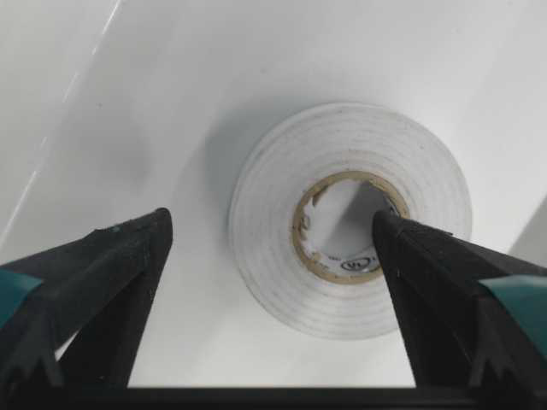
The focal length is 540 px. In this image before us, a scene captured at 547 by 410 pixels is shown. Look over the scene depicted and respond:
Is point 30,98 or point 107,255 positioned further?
point 30,98

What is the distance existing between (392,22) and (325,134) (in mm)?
40

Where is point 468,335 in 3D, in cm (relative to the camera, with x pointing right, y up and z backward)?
(3.4, -2.2, -9.0)

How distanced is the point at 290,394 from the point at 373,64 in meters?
0.125

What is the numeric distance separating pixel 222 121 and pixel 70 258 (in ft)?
0.278

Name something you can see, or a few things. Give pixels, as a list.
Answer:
- white ring-shaped tape roll [349, 218]

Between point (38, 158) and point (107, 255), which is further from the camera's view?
point (38, 158)

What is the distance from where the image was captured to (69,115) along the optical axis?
16.9cm

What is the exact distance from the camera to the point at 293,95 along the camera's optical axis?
0.564ft

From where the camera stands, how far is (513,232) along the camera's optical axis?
18.8cm

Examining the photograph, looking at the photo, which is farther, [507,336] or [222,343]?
[222,343]

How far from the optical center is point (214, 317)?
189mm

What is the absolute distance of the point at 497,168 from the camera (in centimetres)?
18.2

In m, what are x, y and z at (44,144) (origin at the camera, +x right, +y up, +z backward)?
(-0.069, 0.018, -0.170)

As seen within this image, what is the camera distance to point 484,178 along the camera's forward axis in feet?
0.599

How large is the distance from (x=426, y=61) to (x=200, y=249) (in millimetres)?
95

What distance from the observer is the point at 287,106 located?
0.567 ft

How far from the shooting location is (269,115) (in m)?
0.173
